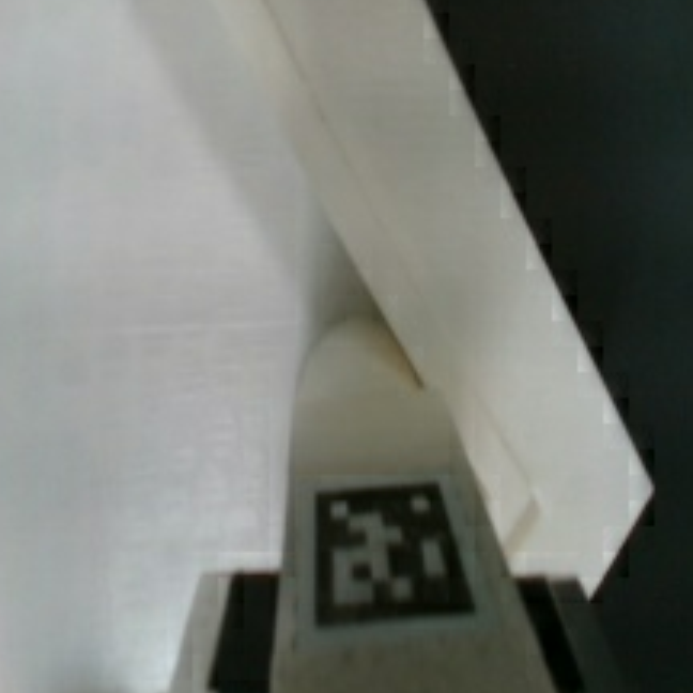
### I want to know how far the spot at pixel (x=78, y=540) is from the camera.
Roughly 13.1 centimetres from the viewpoint.

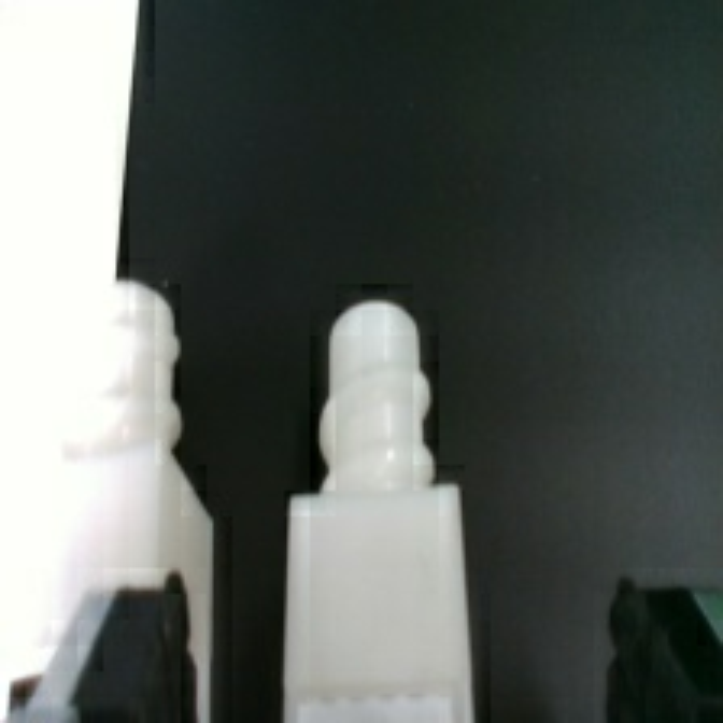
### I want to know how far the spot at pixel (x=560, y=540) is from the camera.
Roughly 11.5 centimetres from the viewpoint.

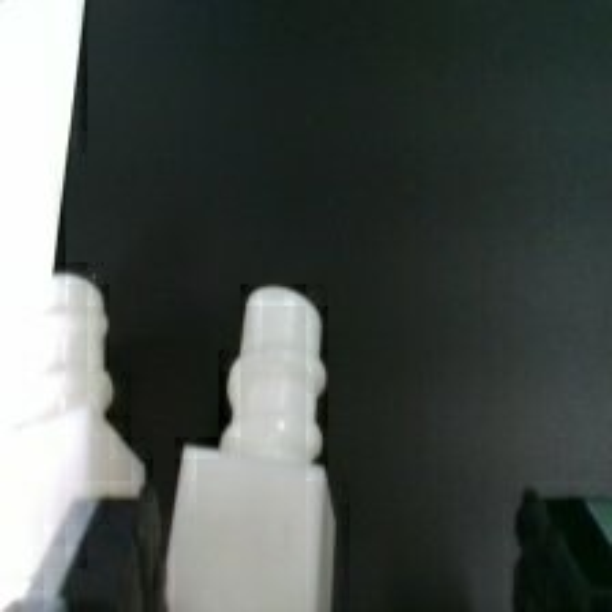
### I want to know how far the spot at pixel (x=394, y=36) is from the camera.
Roughly 15.1 centimetres from the viewpoint.

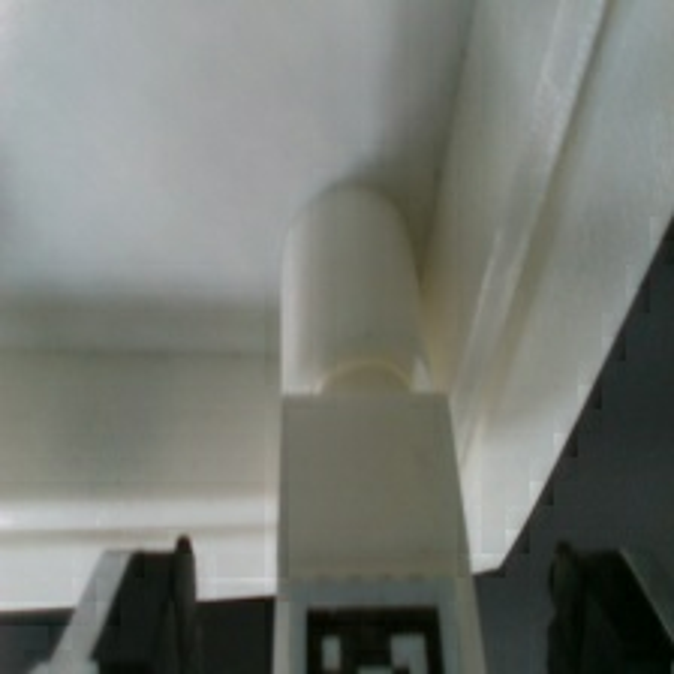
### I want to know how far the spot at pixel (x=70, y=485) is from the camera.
Roughly 11.3 centimetres from the viewpoint.

